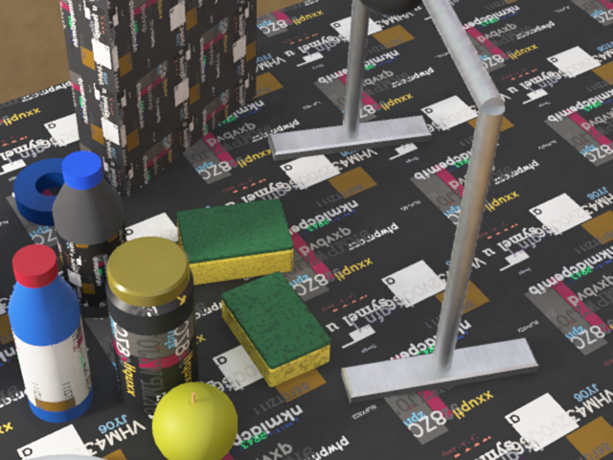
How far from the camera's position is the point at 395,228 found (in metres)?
1.05

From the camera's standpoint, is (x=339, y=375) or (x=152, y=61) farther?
(x=152, y=61)

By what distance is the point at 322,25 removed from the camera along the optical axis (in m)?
1.27

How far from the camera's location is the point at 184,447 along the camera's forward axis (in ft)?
2.73

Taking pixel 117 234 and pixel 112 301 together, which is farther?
pixel 117 234

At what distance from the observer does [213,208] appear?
1.02 m

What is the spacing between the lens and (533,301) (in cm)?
99.9

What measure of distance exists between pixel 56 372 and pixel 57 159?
0.29 m

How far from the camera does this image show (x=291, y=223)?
105.4 centimetres

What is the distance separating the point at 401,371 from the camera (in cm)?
92.5

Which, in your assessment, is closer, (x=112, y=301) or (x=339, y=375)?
(x=112, y=301)

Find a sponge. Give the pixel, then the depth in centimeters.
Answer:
(236,241), 98.9 centimeters

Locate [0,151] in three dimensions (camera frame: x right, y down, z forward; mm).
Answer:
(-298, -76, 1108)

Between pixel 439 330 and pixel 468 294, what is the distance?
11.6cm

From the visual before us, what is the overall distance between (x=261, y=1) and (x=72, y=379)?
1.03 meters

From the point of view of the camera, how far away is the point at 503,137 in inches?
45.30

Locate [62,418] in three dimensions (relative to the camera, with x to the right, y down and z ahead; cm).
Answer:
(-19.0, 14.7, 88.9)

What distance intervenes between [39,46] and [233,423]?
2.964 ft
